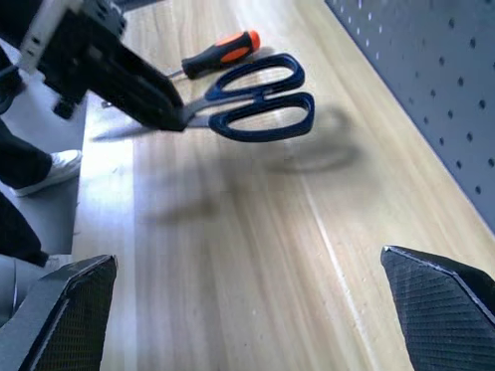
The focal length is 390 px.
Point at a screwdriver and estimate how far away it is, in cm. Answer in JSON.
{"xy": [217, 55], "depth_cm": 40.8}
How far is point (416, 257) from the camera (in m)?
0.09
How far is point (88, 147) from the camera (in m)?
0.39
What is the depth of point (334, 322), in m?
0.23
